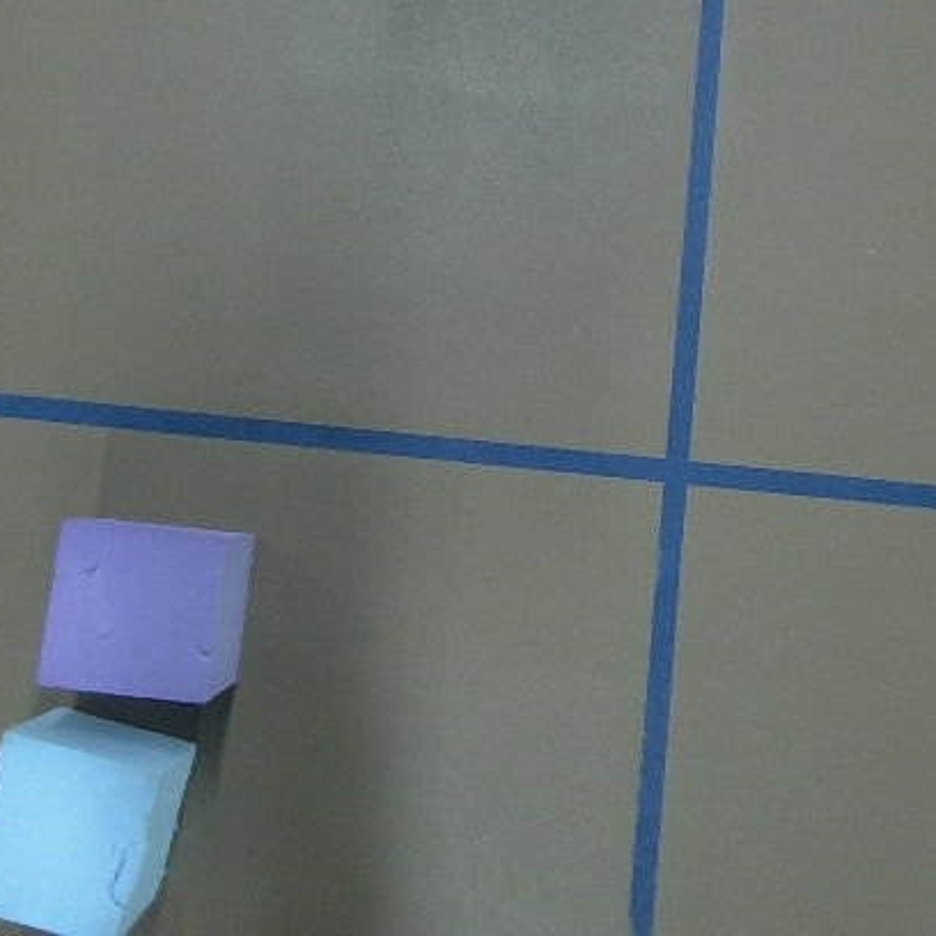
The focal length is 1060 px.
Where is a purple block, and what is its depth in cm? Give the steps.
Position in the image: (147, 609)
Opposite edges: (52, 600), (241, 621)
Size in the image = sqrt((241 - 52)^2 + (621 - 600)^2) = 190 px
True size: about 7.0 cm
Depth = focal length * true size / size in the image = 1060 * 7.0 / 190 = 39.1 cm
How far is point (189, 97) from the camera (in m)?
0.467
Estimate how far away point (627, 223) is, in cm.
46.0
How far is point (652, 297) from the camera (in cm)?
45.6
